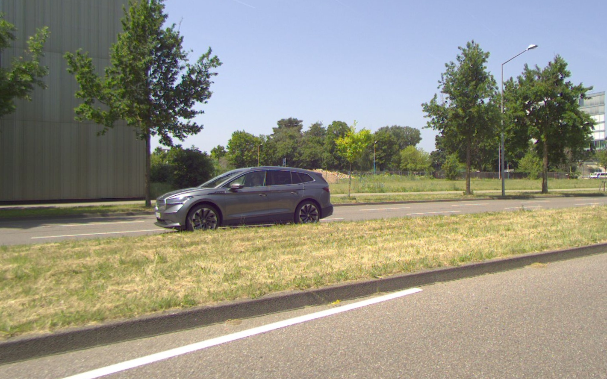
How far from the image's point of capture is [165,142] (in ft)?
61.1

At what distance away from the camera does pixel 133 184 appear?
2461cm

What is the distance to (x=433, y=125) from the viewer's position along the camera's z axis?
29.1 metres

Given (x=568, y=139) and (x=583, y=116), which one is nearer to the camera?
(x=583, y=116)

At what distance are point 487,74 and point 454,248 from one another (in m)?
24.7

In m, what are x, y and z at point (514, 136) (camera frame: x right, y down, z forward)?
(16.70, -3.99, 32.60)

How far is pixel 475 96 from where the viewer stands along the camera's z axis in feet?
86.8

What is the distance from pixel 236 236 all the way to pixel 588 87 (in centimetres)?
3525

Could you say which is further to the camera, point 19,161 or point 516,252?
point 19,161

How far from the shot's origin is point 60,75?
73.9ft

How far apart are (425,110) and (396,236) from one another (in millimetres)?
23548

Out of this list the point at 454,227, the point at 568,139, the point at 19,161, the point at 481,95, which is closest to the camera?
the point at 454,227

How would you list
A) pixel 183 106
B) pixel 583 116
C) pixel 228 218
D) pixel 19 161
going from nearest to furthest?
pixel 228 218, pixel 183 106, pixel 19 161, pixel 583 116

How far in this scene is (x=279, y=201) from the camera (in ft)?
34.9

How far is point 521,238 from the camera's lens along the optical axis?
289 inches

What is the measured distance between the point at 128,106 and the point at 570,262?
1702 centimetres

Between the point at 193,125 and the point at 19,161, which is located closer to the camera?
the point at 193,125

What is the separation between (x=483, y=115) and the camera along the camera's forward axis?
87.3ft

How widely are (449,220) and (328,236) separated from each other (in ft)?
12.6

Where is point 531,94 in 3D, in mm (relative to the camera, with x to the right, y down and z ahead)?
(17476, -6961, 31320)

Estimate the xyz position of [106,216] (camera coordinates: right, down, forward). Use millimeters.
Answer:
(-6706, 879, 14651)

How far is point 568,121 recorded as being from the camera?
32680 millimetres

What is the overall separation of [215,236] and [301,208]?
3.79 m
